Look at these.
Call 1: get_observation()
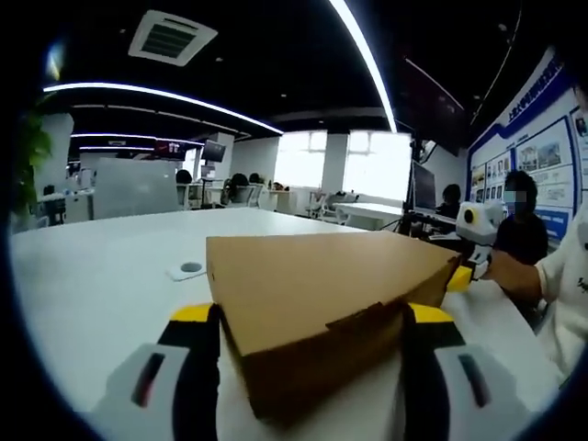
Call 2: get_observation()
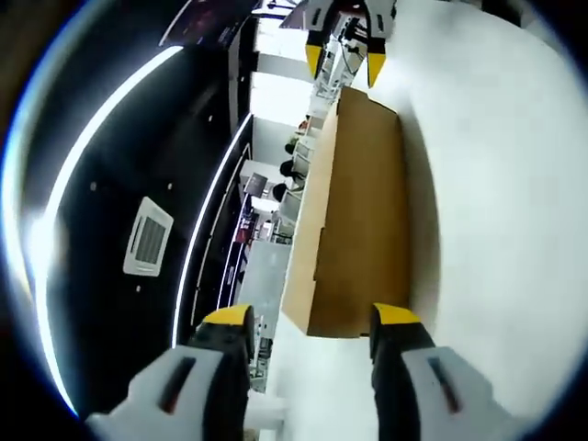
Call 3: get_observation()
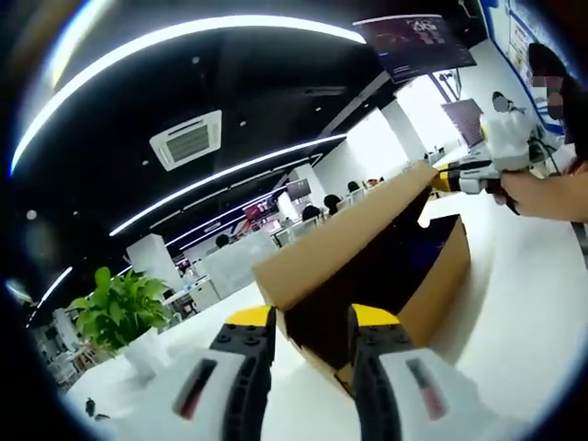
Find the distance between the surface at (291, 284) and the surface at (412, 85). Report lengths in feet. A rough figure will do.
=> About 17 feet.
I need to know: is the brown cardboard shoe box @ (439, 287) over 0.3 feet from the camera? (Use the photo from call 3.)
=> Yep.
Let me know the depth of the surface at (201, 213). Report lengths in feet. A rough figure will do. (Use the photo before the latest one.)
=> About 12 feet.
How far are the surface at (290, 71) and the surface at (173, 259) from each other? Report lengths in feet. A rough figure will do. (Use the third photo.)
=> About 17 feet.
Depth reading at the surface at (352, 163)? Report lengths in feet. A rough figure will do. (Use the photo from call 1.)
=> About 15 feet.
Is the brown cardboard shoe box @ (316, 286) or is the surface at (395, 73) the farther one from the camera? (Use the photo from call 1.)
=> The surface at (395, 73).
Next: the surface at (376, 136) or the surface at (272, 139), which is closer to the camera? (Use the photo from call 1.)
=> The surface at (376, 136).
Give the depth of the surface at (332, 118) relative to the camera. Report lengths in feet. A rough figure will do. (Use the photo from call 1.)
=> About 15 feet.
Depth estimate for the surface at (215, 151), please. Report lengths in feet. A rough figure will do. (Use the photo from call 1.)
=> About 10 feet.
